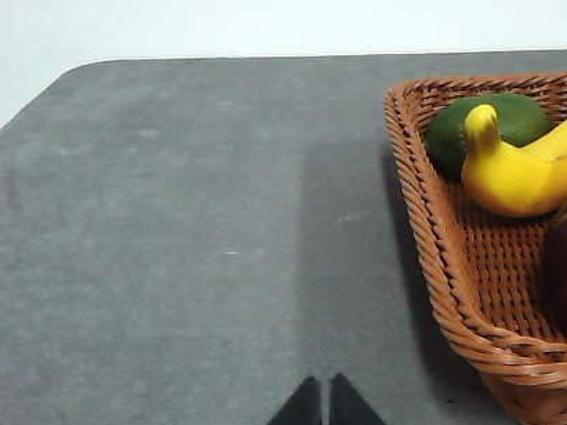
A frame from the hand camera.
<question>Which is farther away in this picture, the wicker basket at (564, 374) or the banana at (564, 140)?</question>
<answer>The banana</answer>
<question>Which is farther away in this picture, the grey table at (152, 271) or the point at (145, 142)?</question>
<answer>The point at (145, 142)</answer>
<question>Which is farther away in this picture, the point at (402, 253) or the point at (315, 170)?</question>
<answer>The point at (315, 170)</answer>
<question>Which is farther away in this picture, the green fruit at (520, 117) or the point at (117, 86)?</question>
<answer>The point at (117, 86)</answer>
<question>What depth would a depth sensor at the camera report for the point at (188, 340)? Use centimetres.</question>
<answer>31.2 cm</answer>
